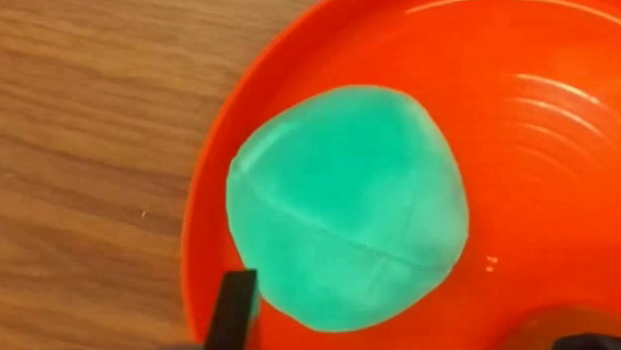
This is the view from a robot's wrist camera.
Query: Please compare the green ball at pixel (345, 203) and point (170, 198) and say which is nearer to the camera.
Result: green ball at pixel (345, 203)
Query: Given point (324, 121) and point (278, 67), return the one closer to the camera.
Result: point (324, 121)
Query: How far is point (375, 202) from where the picture was taken in metres? Roughly is fine. Number only.
Result: 0.18
Query: What's the depth to point (433, 339) in metres? Roughly is fine. Number only.
Result: 0.23
